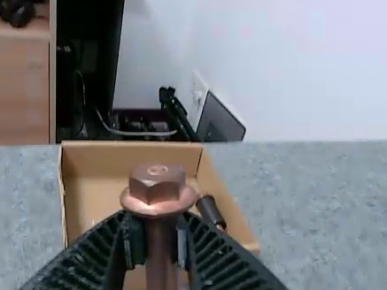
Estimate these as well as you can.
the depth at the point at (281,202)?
458 mm.
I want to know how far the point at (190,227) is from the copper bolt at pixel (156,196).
14 mm.
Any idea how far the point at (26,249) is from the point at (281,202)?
272 mm.
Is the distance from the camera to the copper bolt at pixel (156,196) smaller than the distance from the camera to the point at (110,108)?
Yes.
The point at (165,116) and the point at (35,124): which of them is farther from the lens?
The point at (165,116).
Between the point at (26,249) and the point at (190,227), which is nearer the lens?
The point at (190,227).
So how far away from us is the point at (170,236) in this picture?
123 mm.
